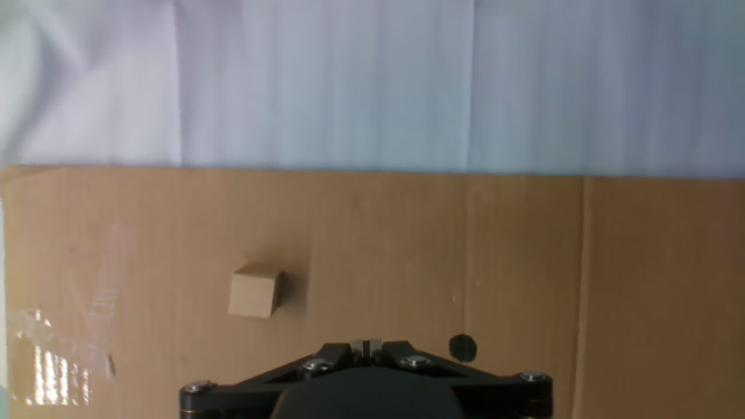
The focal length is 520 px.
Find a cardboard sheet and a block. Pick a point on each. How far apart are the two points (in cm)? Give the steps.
Cardboard sheet: pixel (580, 269), depth ~ 39.8 cm
Block: pixel (254, 284), depth ~ 36.8 cm
Offset in the image plane ~ 23.9 cm
Depth offset = 39.8 - 36.8 = 3.0 cm
Distance = sqrt(offset in the image plane**2 + depth offset**2) = sqrt(23.9**2 + 3.0**2) = 24.1 cm
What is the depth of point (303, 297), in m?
0.399
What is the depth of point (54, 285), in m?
0.397
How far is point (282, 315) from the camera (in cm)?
40.0
